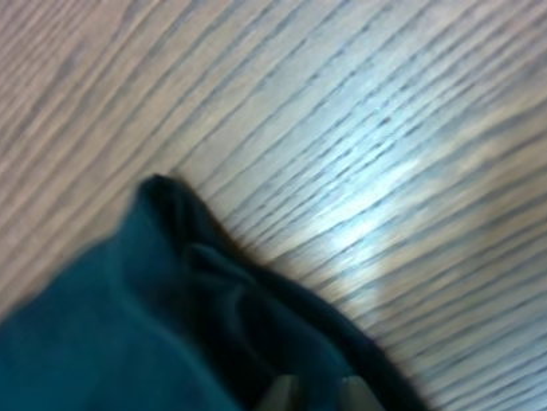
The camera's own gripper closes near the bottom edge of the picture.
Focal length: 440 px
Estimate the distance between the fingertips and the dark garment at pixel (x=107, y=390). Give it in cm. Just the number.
15.6
